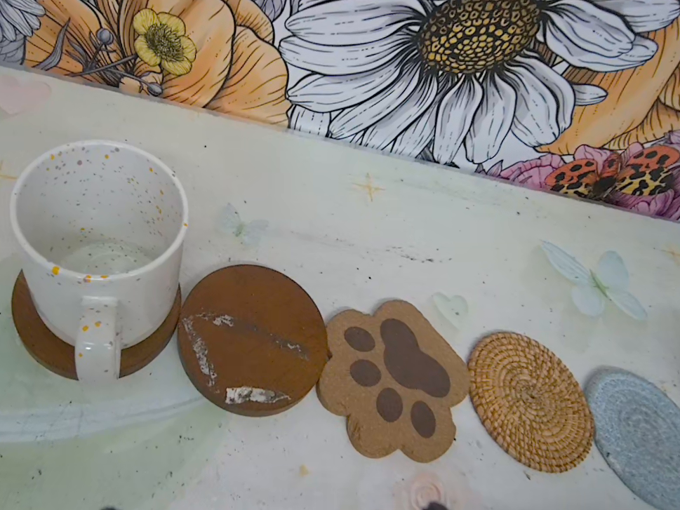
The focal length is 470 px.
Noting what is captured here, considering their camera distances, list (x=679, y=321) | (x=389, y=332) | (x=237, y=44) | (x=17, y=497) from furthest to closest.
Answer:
(x=679, y=321)
(x=237, y=44)
(x=389, y=332)
(x=17, y=497)

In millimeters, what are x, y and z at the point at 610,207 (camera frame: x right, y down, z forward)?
(331, -55, 649)

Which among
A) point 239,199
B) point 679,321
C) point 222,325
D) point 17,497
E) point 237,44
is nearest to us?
point 17,497

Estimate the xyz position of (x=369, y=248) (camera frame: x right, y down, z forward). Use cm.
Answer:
(2.2, -0.6, 43.6)

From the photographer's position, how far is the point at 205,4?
411 millimetres

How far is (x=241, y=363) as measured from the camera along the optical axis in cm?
31.5

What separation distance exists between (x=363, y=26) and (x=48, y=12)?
0.286 meters

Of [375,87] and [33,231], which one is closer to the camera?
[33,231]

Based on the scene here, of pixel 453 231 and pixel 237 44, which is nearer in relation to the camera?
pixel 237 44

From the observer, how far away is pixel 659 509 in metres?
0.391

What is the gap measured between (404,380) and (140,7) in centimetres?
37.4

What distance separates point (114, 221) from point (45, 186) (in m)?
0.058

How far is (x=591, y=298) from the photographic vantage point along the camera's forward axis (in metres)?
0.508

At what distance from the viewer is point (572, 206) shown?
0.590m

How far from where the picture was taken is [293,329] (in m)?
0.346

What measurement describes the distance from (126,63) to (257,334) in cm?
29.7

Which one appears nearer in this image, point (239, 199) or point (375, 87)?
point (239, 199)

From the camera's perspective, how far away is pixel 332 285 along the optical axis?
15.64 inches

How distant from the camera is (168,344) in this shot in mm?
310

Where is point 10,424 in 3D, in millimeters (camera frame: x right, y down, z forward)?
(-193, 93, 250)

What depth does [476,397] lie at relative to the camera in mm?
383

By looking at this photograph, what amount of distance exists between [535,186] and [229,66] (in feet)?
1.290

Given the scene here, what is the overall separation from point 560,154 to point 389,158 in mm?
207
